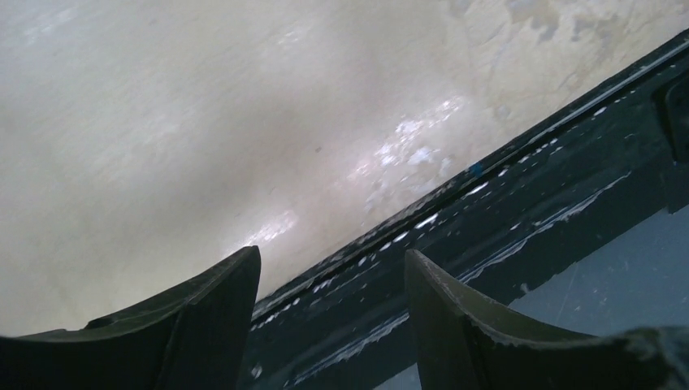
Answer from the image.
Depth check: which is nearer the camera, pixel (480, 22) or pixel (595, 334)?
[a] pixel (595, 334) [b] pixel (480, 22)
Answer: b
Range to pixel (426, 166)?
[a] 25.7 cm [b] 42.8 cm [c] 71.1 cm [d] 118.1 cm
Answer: a
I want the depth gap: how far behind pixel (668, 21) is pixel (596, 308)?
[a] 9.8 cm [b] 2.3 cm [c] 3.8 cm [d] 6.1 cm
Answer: d
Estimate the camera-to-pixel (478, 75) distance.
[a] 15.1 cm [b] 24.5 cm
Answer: b
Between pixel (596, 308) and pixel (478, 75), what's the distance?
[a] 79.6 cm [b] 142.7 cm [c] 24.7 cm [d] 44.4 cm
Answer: c
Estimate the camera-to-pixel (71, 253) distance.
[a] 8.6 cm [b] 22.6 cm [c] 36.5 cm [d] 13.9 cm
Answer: b
